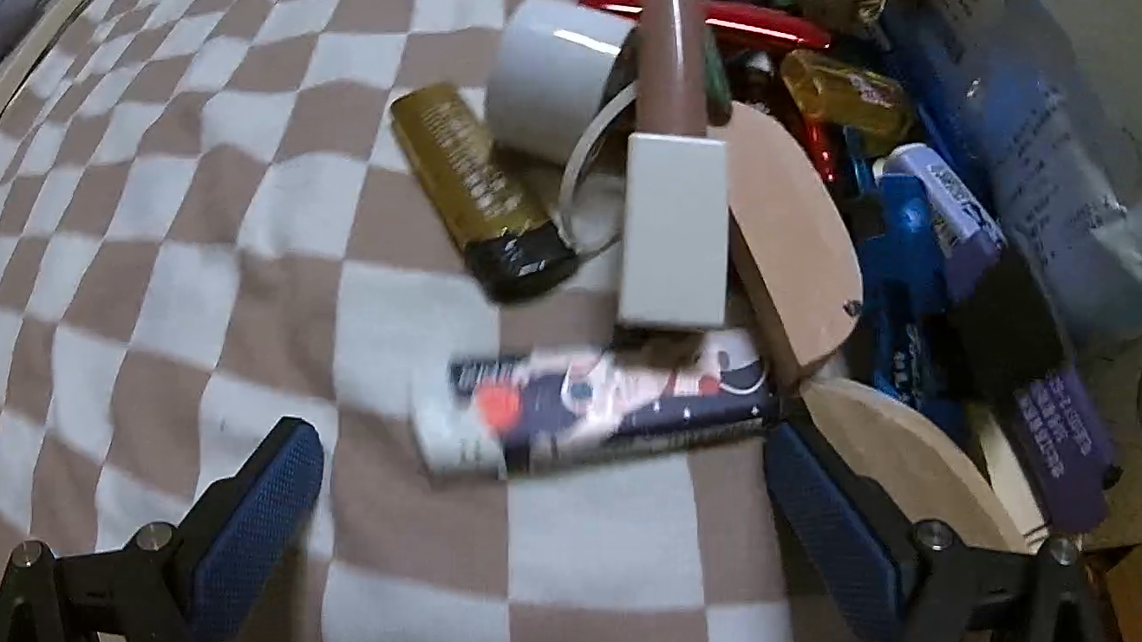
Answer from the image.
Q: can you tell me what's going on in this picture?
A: a gripper with two dark blue padded fingers is over a checkered cloth scattered with small items, including a printed object with a cartoon design between the fingers and a jumble of other things on the right.
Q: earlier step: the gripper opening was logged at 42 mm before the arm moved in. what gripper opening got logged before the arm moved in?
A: it was logged at 42 mm.
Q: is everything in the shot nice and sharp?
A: no, the image is a bit soft and some of it looks blurred.
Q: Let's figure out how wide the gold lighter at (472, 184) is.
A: 2.1 centimetres
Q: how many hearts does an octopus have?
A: an octopus has three hearts.
